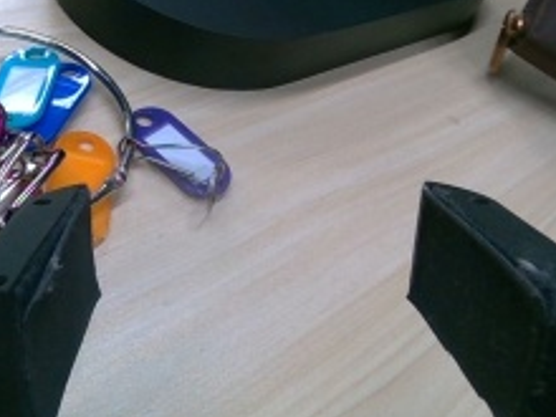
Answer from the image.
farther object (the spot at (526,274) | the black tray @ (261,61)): The black tray @ (261,61).
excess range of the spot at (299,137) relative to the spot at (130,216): 55 mm.
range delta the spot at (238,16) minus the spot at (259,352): 98 mm.
